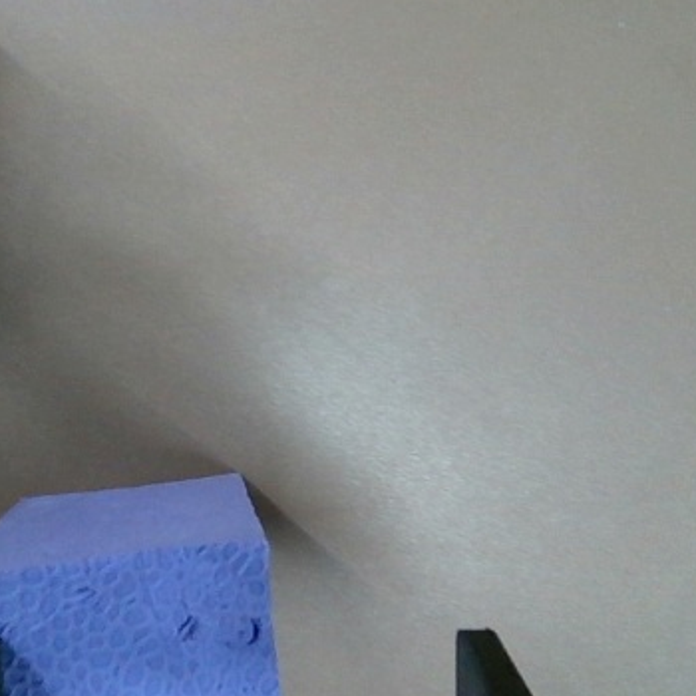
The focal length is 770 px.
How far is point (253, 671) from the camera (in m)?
0.148
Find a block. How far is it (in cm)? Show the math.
Position in the image: (126, 599)
Edge pixels: (4, 679), (272, 647)
Span in pixels = √((272 − 4)² + (679 − 647)²) = 270 px
Real span ≈ 5.0 cm
Distance from the camera = focal length × real span / span in pixels = 770 × 5.0 / 270 = 14.3 cm
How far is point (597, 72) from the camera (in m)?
0.213
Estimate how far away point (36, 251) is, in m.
0.198
